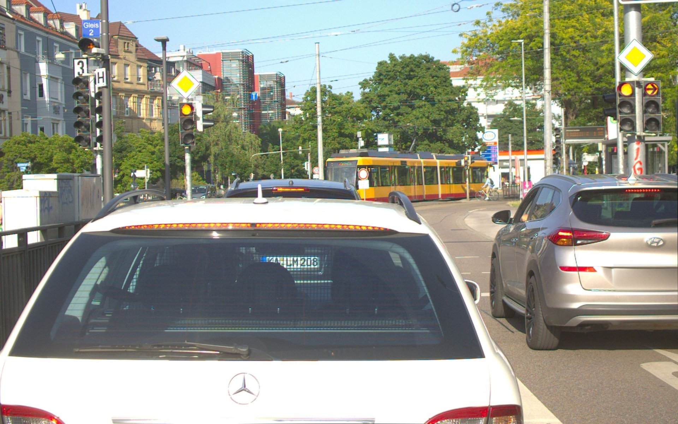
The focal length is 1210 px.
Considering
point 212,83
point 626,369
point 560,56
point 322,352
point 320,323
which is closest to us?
point 322,352

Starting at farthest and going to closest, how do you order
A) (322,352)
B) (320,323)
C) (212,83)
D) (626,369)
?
(212,83) > (626,369) > (320,323) > (322,352)

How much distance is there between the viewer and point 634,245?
10.4m

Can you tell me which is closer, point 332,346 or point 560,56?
point 332,346

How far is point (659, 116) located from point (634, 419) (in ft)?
221

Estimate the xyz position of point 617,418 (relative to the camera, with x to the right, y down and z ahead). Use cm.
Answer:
(189, 141, 814)

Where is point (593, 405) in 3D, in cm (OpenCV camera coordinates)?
(182, 140, 859)

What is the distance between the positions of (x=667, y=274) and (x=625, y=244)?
433 millimetres

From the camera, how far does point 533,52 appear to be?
69.1 m

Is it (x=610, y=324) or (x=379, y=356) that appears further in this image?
(x=610, y=324)

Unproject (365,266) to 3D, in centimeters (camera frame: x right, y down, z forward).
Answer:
(9, 17, 364)

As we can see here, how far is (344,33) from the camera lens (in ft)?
191

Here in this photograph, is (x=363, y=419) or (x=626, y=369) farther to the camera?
(x=626, y=369)

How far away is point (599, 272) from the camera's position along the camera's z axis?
34.3ft

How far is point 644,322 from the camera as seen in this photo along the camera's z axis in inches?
407

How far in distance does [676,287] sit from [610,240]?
83 centimetres

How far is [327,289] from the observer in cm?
353

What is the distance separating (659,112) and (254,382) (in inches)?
2884

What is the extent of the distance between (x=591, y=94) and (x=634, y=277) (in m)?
62.9

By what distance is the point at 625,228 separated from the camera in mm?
10449

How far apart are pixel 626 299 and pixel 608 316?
8.3 inches

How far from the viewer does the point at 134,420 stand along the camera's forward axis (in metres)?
3.31

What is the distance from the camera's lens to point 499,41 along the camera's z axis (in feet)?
233
